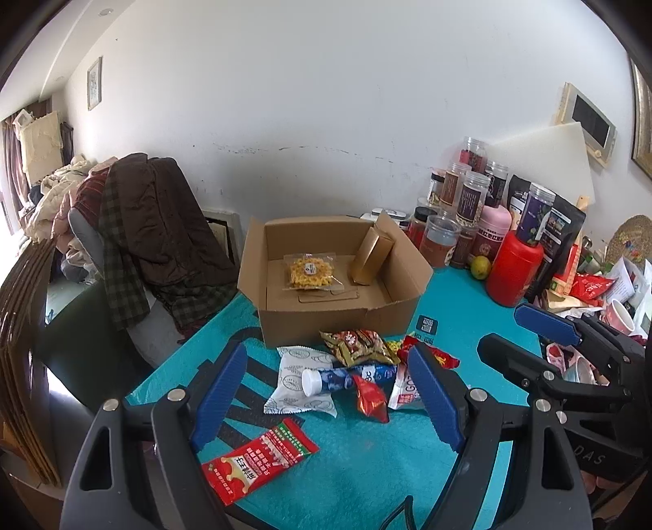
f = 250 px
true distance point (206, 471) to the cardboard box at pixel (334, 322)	0.260 metres.
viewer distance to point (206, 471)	0.200 metres.
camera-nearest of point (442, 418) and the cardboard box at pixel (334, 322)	Point (442, 418).
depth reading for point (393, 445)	0.252 metres.
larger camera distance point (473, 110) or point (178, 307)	Point (178, 307).
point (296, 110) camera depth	0.630 metres.
